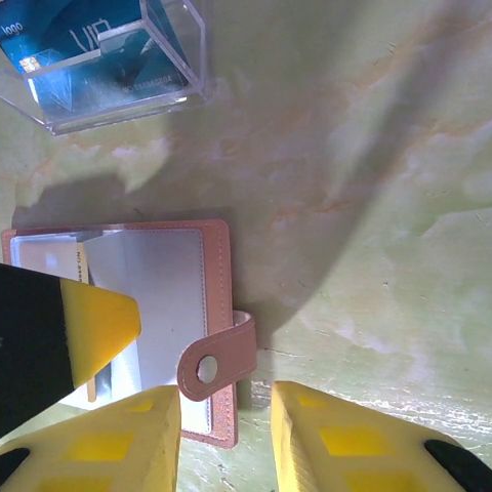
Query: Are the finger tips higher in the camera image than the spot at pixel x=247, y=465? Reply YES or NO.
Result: YES.
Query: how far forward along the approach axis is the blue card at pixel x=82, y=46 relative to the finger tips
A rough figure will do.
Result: Roughly 13cm ahead of the tips.
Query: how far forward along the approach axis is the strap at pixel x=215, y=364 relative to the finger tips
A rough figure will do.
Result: Roughly 4cm ahead of the tips.
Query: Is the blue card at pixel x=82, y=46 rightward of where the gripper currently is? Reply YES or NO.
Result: NO.
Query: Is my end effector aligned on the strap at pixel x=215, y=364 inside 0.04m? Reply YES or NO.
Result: YES.
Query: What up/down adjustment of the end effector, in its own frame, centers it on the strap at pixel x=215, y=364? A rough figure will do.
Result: The gripper should go 3cm down.
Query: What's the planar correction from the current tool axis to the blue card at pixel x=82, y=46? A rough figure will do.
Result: It's 6cm left and 8cm up.
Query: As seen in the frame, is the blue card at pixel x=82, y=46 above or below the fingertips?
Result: In the frame, the blue card at pixel x=82, y=46 is above the fingertips.
